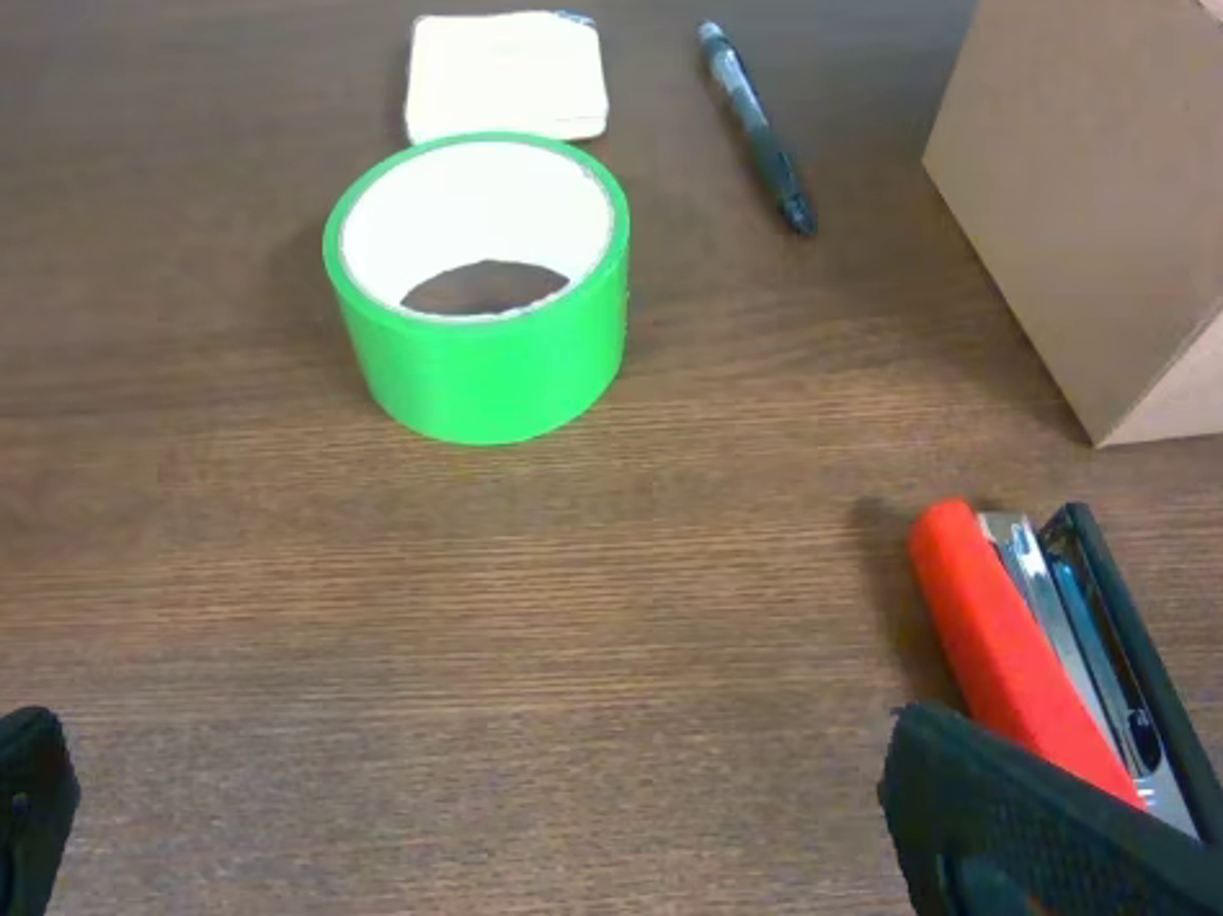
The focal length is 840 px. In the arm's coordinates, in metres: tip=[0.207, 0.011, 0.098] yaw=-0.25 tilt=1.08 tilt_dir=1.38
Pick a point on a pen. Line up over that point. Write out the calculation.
Pen: at (726, 63)
Going straight down, the gripper lands at: (538, 897)
Error right in the image ≈ 0.087 m
Error up in the image ≈ 0.307 m
Image right, in the arm's axes = (cos(yaw), sin(yaw)) = (cos(-0.25), sin(-0.25)) = (0.969, -0.247)
Image up, in the arm's axes = (-sin(yaw), cos(yaw)) = (0.247, 0.969)
Move = error right · image right + error up · image up = 0.087 · (0.969, -0.247) + 0.307 · (0.247, 0.969) = (0.160, 0.276) m
Target = tip + move = (0.207, 0.011) + (0.160, 0.276) = (0.367, 0.287) m
Distance to move = √(0.160² + 0.276²) = 0.319 m
Lined up before the move (within 0.02 m)? 0.319 ≥ 0.02, so no
